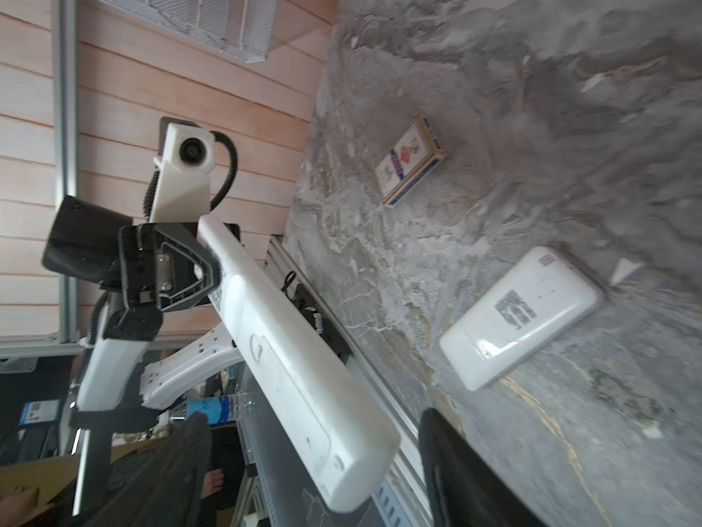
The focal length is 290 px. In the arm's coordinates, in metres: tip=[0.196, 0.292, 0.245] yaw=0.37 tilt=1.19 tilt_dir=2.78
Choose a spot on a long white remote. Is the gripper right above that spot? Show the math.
Long white remote: at (297, 379)
Going straight down, the gripper lands at: (601, 370)
Error right in the image ≈ -0.031 m
Error up in the image ≈ 0.009 m (as if seen from straight overhead; perspective puts the point's pixel below the landing spot)
Image right, in the arm's axes = (cos(yaw), sin(yaw)) = (cos(0.37), sin(0.37)) = (0.932, 0.362)
Image up, in the arm's axes = (-sin(yaw), cos(yaw)) = (-0.362, 0.932)
Move = error right * image right + error up * image up = -0.031 * (0.932, 0.362) + 0.009 * (-0.362, 0.932) = (-0.032, -0.003) m
Target = tip + move = (0.196, 0.292) + (-0.032, -0.003) = (0.164, 0.289) m
Length of the move = sqrt((-0.032)^2 + (-0.003)^2) = 0.032 m
Lined up (within 0.02 m)? 0.032 >= 0.02, so no
